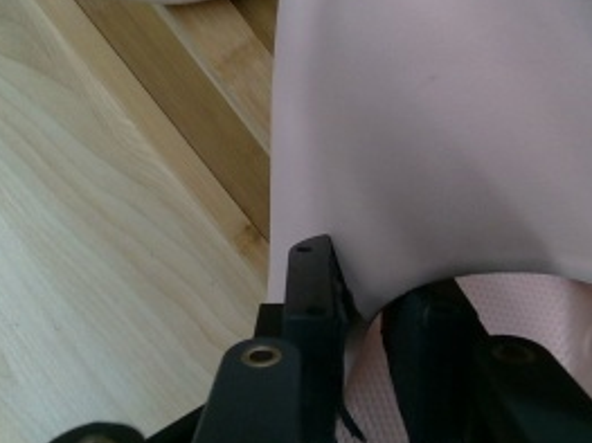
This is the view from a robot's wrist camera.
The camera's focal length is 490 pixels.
depth of the spot at (23, 345): 30.7 centimeters.
3D distance between the spot at (147, 194) and the spot at (23, 345): 12.1 centimeters.
camera-to-spot at (147, 194) distance: 33.8 centimeters.
the spot at (214, 266) depth estimate: 34.2 centimeters.
direct distance the spot at (237, 336)–the spot at (214, 266): 5.1 centimeters.
the spot at (248, 194) depth estimate: 35.1 centimeters.
the spot at (79, 185) distance from viewpoint: 32.9 centimeters.
real distance the spot at (95, 64) to the spot at (79, 185): 8.4 centimeters.
